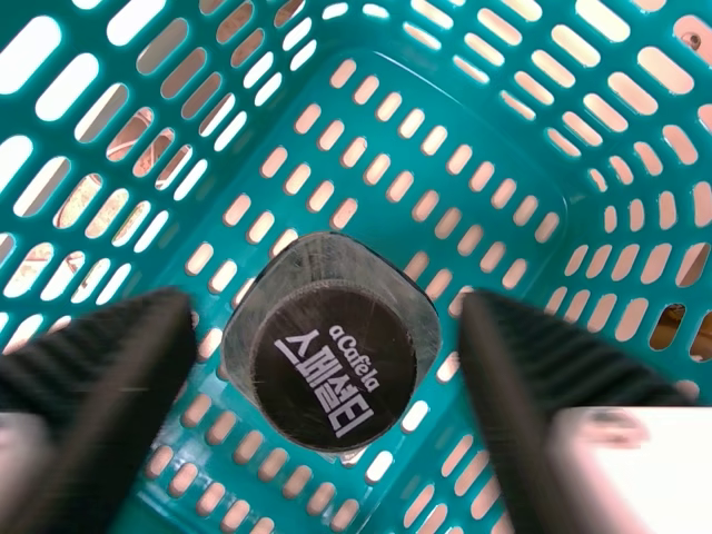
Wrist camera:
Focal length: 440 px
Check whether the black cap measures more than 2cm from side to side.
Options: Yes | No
Yes
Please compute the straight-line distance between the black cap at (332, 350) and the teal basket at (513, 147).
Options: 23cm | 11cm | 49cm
23cm
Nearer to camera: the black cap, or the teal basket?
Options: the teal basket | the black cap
the black cap
